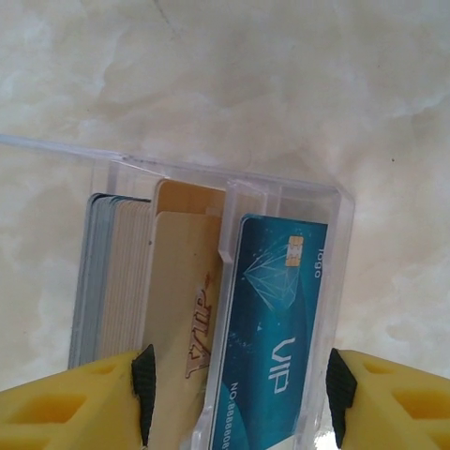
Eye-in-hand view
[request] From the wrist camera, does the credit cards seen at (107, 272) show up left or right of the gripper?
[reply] Left.
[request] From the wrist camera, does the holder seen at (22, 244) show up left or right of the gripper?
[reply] Left.
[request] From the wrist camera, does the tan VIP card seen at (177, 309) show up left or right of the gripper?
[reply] Left.
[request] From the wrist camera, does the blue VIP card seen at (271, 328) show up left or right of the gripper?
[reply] Right.
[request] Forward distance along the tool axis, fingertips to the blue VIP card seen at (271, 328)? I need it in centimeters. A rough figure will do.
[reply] 3 cm.
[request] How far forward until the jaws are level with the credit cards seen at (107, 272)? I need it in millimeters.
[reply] 12 mm.
